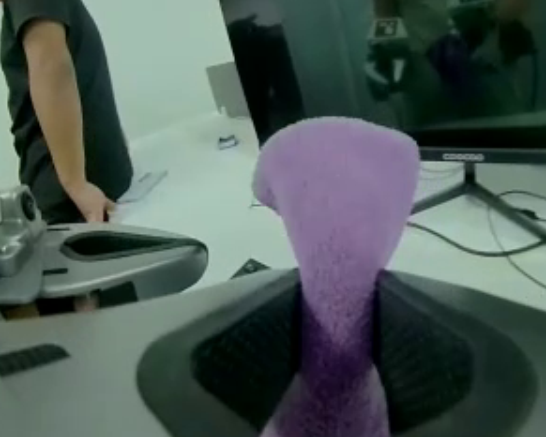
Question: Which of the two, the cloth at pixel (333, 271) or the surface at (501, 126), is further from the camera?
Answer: the surface at (501, 126)

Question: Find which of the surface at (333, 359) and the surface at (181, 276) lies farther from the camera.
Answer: the surface at (181, 276)

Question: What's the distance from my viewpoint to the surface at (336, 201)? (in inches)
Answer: roughly 3.9 inches

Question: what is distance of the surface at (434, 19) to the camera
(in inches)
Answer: roughly 7.4 inches

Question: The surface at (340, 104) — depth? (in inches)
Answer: roughly 12.3 inches

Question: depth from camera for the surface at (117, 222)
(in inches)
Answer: roughly 24.6 inches

